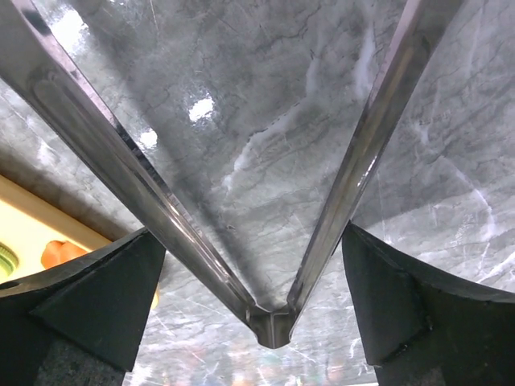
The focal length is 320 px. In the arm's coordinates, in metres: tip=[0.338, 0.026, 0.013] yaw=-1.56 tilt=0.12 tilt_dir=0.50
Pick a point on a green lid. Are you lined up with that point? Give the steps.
Green lid: at (8, 257)
Where the gripper would land: (252, 227)
Error right in the image ~ -0.132 m
Error up in the image ~ -0.025 m
Image right, in the arm's axes = (cos(yaw), sin(yaw)) = (cos(-1.56), sin(-1.56)) = (0.011, -1.000)
Image up, in the arm's axes = (-sin(yaw), cos(yaw)) = (1.000, 0.011)
Move = error right * image right + error up * image up = -0.132 * (0.011, -1.000) + (-0.025) * (1.000, 0.011) = (-0.026, 0.132) m
New position = tip + move = (0.338, 0.026) + (-0.026, 0.132) = (0.312, 0.158) m
Distance to move = sqrt((-0.026)**2 + 0.132**2) = 0.135 m
Lined up (within 0.02 m)? 0.135 >= 0.02, so no
